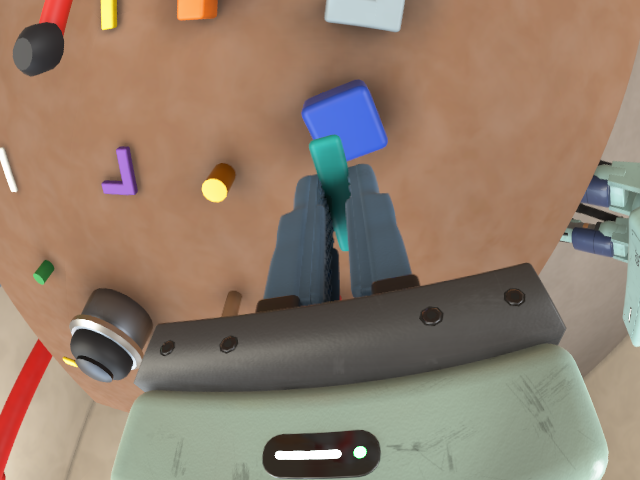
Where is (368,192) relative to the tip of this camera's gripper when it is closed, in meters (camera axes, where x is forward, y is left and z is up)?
(-0.033, -0.009, -0.003)

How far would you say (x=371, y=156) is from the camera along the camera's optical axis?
10.35 inches

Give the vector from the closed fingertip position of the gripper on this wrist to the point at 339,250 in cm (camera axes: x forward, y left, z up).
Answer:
(17.5, -1.0, -3.2)

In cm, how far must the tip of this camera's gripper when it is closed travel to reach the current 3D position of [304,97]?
12.2

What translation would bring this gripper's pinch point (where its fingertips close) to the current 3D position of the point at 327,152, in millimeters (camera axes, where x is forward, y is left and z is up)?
(-19, 6, 16)

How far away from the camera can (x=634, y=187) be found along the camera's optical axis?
409mm

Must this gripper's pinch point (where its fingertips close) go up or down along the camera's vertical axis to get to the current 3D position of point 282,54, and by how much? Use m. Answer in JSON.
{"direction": "up", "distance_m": 0.116}

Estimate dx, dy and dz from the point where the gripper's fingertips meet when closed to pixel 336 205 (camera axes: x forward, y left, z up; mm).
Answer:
(-3, 2, -5)

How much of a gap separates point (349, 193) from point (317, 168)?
0.019m

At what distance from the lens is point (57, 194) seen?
11.33 inches

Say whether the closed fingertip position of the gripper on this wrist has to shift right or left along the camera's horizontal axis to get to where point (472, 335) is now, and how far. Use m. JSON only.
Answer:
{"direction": "right", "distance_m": 0.018}

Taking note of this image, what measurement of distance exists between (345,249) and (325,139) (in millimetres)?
59

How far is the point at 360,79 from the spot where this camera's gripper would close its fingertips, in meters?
0.124

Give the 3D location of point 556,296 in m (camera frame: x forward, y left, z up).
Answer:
(1.555, -1.404, -0.335)

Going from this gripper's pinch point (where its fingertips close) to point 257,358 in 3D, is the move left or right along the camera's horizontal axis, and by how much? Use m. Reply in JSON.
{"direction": "left", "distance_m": 0.022}

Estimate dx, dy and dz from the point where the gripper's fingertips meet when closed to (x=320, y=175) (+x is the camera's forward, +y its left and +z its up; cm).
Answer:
(-1.2, 0.9, 0.7)

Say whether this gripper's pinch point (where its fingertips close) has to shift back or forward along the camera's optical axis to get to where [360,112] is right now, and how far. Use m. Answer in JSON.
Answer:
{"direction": "forward", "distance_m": 0.054}

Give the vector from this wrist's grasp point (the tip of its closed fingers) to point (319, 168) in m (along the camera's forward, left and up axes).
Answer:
(-0.015, 0.010, 0.010)

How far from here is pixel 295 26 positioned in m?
0.199
